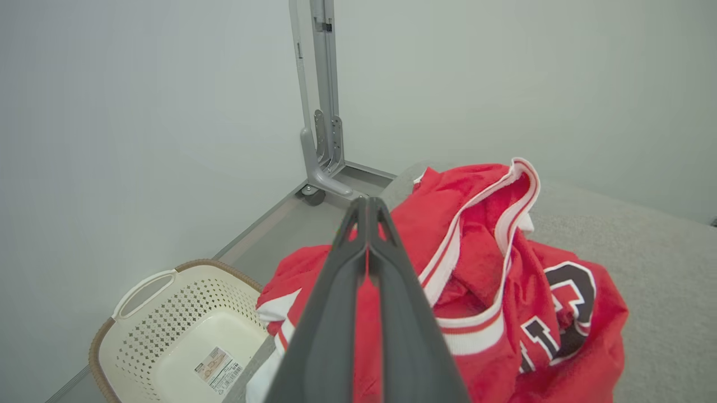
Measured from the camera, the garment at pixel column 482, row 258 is 19.7 cm away.
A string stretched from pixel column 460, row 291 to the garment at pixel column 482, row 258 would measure 2.9 cm.
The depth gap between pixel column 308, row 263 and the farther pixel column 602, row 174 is 34.7 cm.
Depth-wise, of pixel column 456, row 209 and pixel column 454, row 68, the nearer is pixel column 456, row 209.
